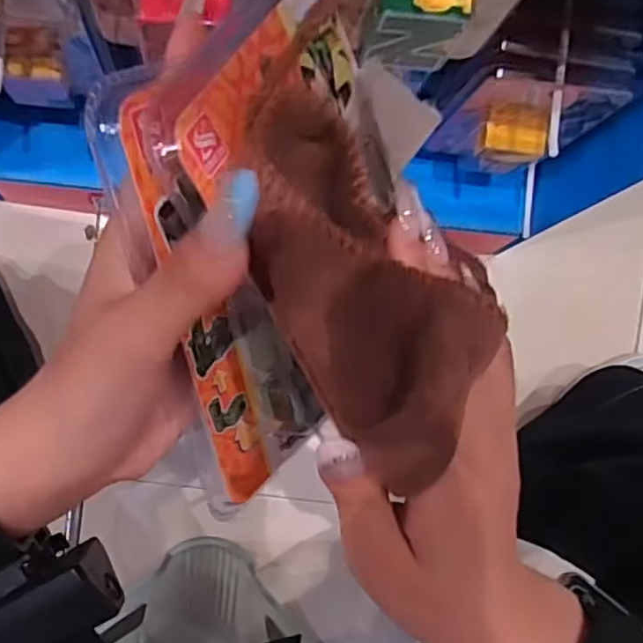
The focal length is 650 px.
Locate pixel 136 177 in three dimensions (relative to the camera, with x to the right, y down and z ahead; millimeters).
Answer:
(-56, -41, 199)

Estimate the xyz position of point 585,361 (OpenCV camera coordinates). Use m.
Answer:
(0.309, 0.058, 0.831)

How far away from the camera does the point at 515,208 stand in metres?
0.717

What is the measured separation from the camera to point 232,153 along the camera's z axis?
0.688 feet

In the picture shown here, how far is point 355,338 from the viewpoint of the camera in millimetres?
203

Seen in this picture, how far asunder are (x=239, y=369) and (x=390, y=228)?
0.240 feet

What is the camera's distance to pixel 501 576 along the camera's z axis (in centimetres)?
23.4

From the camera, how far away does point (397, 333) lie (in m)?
0.205

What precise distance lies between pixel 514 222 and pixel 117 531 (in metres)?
0.526

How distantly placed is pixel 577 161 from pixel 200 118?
1.694 feet

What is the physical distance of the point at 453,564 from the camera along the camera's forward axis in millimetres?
213

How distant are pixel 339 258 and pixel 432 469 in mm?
70

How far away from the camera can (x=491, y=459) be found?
0.228 metres

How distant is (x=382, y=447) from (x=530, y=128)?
472 millimetres

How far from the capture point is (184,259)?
17.0 cm

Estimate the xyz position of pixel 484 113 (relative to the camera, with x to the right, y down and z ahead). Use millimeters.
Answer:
(127, -160, 597)

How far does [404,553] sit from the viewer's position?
21.8 cm

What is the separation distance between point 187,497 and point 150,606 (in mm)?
152
